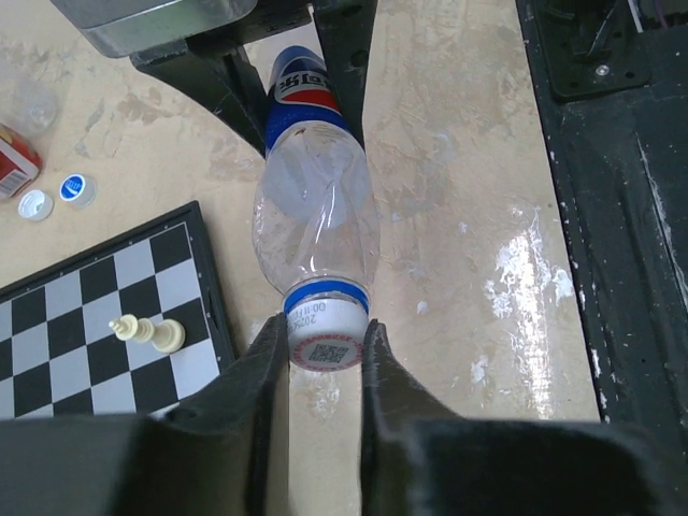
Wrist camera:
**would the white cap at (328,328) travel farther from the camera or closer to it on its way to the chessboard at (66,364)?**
farther

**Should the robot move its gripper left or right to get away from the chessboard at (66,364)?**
right

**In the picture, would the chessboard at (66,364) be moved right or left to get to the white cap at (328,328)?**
right

